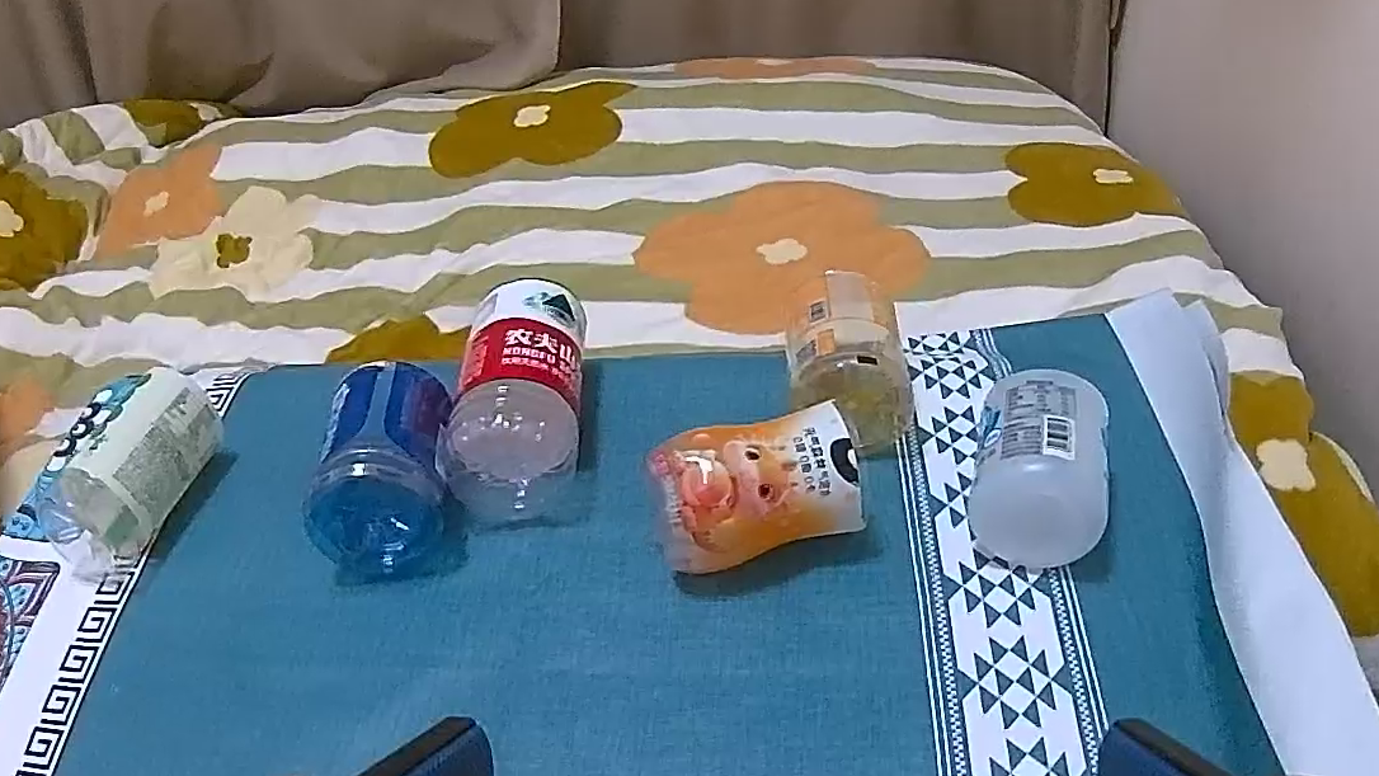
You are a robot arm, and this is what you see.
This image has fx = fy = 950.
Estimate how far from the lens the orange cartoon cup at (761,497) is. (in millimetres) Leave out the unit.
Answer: 378
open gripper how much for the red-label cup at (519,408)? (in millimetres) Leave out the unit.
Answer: 59
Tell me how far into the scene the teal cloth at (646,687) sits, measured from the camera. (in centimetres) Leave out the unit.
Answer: 37.0
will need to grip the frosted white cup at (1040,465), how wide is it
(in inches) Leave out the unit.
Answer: 2.2
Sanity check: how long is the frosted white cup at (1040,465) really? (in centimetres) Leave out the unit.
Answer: 9.1
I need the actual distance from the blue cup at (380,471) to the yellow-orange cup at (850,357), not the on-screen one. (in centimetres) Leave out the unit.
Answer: 21.4
